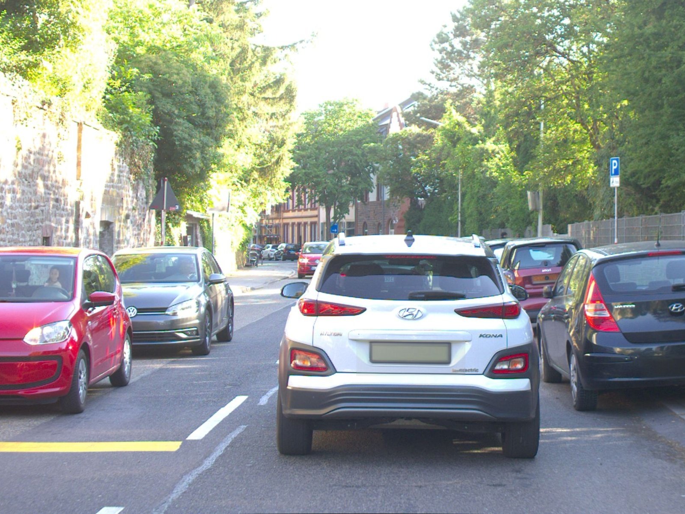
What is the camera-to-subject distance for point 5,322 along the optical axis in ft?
41.1

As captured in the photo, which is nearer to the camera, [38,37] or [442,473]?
[442,473]

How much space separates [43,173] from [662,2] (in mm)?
12594

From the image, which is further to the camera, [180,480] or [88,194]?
[88,194]

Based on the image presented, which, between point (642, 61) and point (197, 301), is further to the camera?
point (642, 61)

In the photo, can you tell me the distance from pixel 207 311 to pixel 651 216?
15.6m

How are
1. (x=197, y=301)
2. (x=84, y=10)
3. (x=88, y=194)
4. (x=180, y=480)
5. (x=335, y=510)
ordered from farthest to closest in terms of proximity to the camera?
(x=88, y=194)
(x=84, y=10)
(x=197, y=301)
(x=180, y=480)
(x=335, y=510)

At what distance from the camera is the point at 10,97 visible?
22.9m

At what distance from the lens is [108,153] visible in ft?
101

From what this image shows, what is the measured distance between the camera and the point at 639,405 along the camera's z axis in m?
13.6

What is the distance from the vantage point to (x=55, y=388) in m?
12.4

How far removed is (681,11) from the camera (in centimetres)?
2850

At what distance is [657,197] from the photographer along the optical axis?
111 feet

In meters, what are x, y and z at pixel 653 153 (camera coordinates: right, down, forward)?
(6.56, -2.17, 30.90)

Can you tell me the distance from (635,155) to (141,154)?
12758 millimetres

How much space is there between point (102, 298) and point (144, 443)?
9.44 feet

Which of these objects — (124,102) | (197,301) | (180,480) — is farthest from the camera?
(124,102)

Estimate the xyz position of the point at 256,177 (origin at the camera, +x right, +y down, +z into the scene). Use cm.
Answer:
(-368, -338, 6289)

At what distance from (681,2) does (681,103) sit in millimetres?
2142

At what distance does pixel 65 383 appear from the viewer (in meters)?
12.5

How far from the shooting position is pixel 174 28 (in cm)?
3980

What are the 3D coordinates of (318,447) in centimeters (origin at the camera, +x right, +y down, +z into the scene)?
(-16, 127, 983)

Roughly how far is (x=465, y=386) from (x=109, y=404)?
16.6 feet
